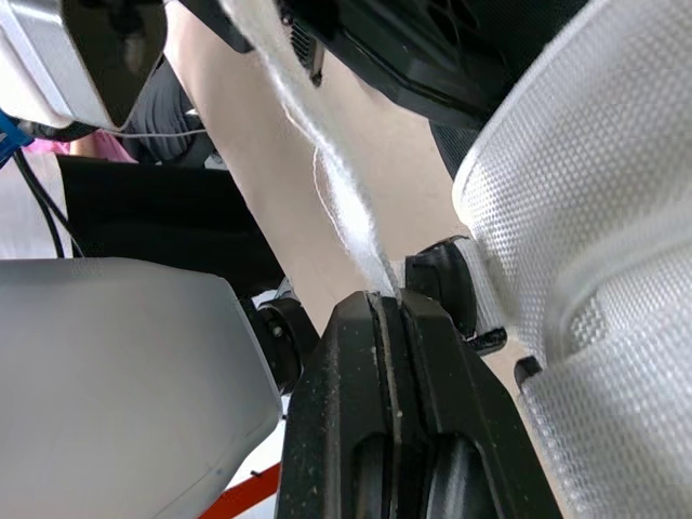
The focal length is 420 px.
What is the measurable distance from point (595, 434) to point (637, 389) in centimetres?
1.1

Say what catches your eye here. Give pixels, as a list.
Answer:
- thin white strap (353, 223)

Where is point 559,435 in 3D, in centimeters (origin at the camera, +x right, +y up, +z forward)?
(3.8, -3.1, 7.3)

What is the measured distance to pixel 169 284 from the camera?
275 millimetres

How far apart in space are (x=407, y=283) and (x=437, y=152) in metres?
0.069

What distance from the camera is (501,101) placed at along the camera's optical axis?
0.327 ft

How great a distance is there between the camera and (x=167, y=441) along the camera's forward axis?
23.3 centimetres

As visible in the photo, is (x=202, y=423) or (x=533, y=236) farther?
(x=202, y=423)

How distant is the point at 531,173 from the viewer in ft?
0.283

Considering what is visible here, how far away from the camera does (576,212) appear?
7.9 centimetres

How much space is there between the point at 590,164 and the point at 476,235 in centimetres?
3.3

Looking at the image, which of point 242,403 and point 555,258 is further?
point 242,403

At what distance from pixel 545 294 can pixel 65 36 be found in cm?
10.9

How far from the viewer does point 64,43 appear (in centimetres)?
8.4

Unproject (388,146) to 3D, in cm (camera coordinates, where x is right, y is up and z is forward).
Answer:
(1.8, 4.7, 17.3)

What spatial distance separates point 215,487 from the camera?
9.33 inches

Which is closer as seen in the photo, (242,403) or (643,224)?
(643,224)

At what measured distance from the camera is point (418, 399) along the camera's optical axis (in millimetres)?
60
